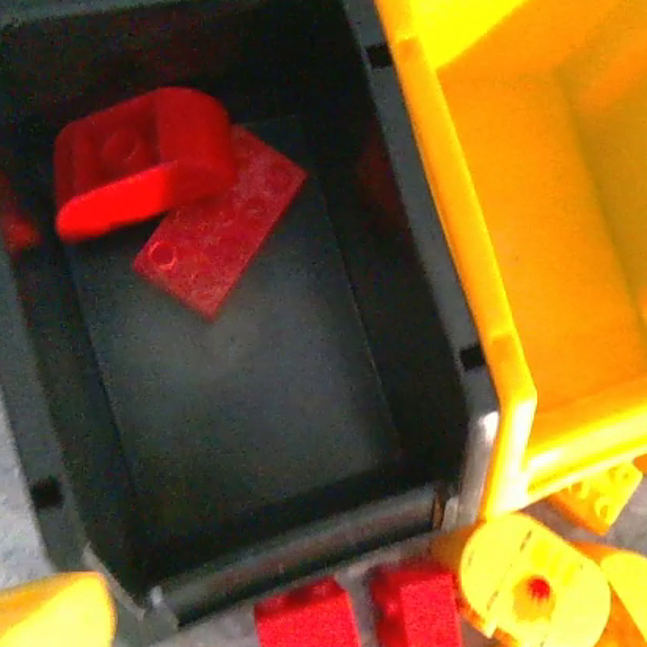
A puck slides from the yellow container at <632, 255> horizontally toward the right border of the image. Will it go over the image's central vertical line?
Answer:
no
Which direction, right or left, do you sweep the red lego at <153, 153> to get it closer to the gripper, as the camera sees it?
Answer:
right
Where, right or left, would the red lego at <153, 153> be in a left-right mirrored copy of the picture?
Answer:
right
